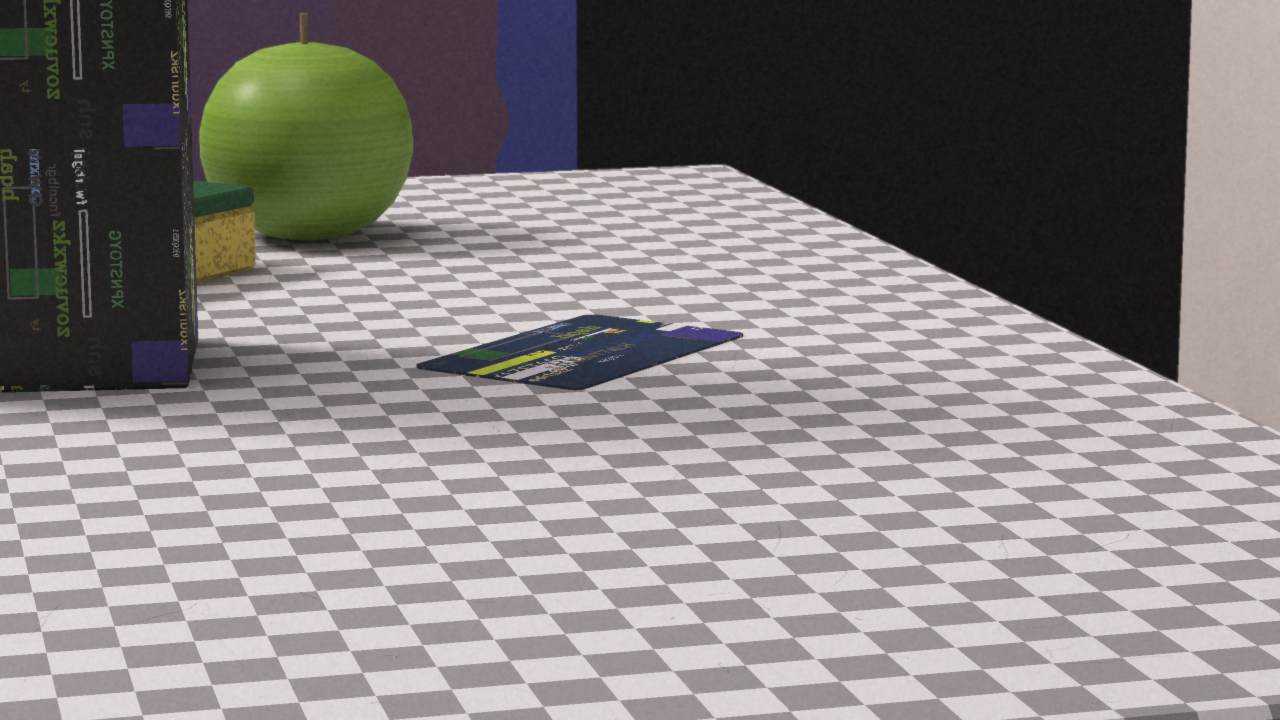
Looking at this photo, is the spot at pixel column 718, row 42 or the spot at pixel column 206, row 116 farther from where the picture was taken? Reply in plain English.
Farther: the spot at pixel column 718, row 42
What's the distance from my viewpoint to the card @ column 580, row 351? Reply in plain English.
About 81.7 centimetres.
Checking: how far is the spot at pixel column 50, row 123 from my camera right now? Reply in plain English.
Around 75.7 centimetres.
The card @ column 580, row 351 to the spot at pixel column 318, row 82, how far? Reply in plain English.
About 19.7 centimetres.
